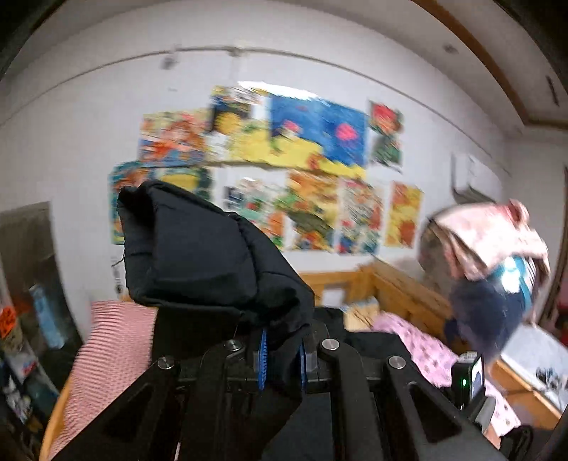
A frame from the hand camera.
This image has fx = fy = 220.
### Determine whether pixel (442, 197) is positioned at a distance of less than 190 centimeters from the camera.
yes

### For this image, determine the depth of pixel (427, 304). Report lengths in centimetres. Round it.
around 66 centimeters

### Determine the distance from pixel (330, 250) to pixel (312, 168). Report lengths in centimetres. Round it.
around 39 centimeters

